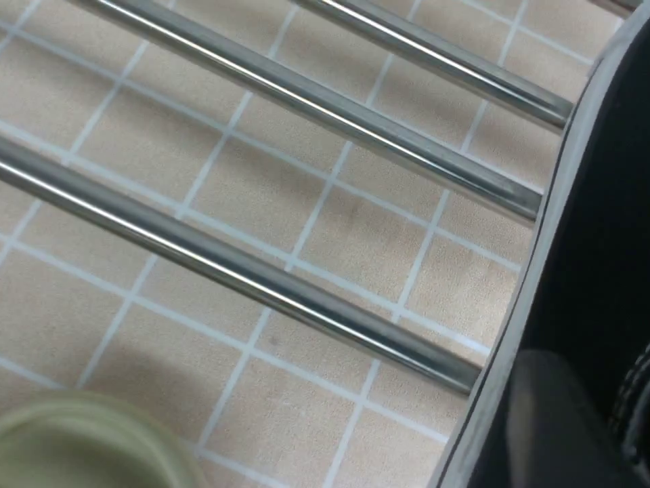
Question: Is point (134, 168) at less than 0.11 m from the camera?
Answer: nope

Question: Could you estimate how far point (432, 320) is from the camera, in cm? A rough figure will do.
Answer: 26 cm

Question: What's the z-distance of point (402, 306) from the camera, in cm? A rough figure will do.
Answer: 26 cm

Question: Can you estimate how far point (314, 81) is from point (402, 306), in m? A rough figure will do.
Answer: 0.11 m

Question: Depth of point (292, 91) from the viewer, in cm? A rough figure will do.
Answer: 28 cm

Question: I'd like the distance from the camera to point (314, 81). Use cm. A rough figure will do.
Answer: 28 cm

